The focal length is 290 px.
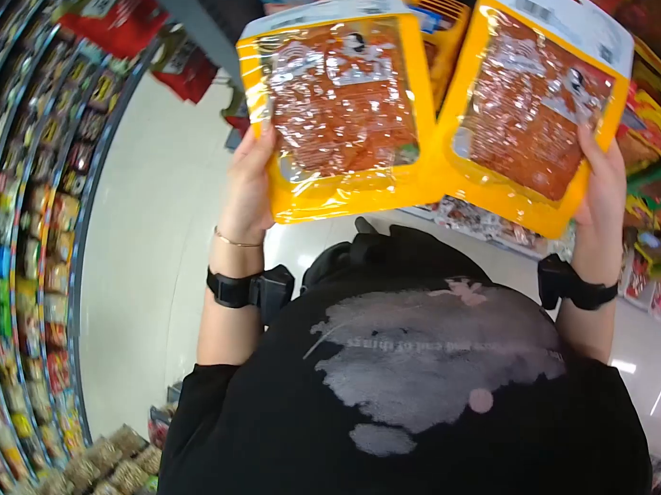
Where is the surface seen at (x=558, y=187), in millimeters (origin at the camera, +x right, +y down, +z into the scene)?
(234, -68, 232)

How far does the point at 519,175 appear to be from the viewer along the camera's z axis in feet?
0.794

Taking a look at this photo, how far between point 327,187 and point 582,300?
31.0 centimetres

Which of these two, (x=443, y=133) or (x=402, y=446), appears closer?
(x=402, y=446)

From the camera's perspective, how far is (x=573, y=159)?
0.210 m

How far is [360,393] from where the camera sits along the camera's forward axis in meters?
0.155

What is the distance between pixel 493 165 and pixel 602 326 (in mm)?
243

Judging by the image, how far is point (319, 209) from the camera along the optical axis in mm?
292

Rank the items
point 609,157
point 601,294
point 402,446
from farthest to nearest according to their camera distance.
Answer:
point 601,294 > point 609,157 > point 402,446

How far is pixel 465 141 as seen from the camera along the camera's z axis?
24.6cm

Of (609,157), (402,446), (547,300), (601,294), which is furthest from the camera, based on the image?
(547,300)

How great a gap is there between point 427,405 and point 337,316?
8.9 cm

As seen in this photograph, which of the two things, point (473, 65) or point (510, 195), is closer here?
point (473, 65)

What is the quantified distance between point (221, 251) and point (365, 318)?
0.569 feet

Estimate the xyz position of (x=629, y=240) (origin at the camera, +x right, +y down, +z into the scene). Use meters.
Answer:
(1.587, -0.076, 0.948)

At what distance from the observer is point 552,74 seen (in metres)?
0.179

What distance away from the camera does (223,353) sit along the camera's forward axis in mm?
316

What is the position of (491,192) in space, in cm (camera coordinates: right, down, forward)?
(16.1, -5.8, 26.2)

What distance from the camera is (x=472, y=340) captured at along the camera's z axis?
0.556 ft

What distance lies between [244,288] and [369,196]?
0.534 feet

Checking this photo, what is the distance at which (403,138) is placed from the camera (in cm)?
25.6

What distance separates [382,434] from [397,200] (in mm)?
214

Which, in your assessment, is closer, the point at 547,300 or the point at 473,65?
the point at 473,65
